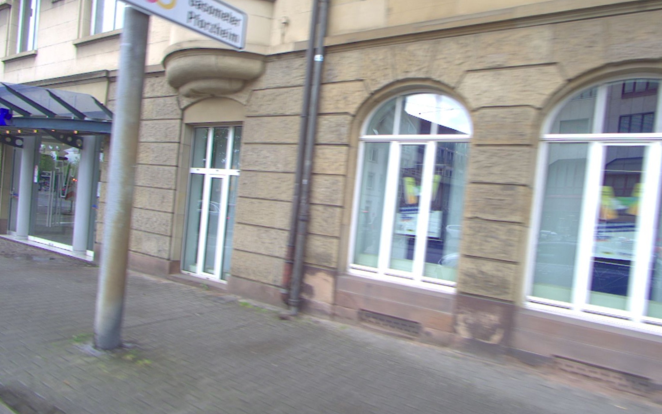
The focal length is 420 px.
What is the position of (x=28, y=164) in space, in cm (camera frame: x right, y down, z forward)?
(-743, -99, 1093)

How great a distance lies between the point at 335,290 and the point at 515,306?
2.21 meters

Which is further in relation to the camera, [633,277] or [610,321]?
[633,277]

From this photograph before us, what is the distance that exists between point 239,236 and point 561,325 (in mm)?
4425

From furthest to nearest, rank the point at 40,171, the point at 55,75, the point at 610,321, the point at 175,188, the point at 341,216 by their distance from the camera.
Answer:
the point at 40,171
the point at 55,75
the point at 175,188
the point at 341,216
the point at 610,321

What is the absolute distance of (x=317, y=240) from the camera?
5594mm

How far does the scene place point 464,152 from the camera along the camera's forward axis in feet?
17.0

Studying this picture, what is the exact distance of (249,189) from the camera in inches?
249

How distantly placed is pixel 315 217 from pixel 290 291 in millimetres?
1031

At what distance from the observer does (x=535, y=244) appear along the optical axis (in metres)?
4.27

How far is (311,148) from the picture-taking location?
561 cm

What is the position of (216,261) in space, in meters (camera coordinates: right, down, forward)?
(-1.86, 0.86, 7.00)

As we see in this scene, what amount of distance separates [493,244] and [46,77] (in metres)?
10.7

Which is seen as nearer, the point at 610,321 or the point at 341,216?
the point at 610,321

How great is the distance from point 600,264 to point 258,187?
4.43 metres

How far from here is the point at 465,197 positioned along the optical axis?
4.66m

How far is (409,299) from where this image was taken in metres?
4.83

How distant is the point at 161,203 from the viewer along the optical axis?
7.52 m

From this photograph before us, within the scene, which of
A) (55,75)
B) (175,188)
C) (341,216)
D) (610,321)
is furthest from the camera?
(55,75)

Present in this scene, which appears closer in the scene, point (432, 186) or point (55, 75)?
point (432, 186)

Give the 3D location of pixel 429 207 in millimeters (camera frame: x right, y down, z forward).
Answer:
(1171, 2, 4964)

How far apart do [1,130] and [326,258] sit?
868 cm

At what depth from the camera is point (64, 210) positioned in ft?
42.2
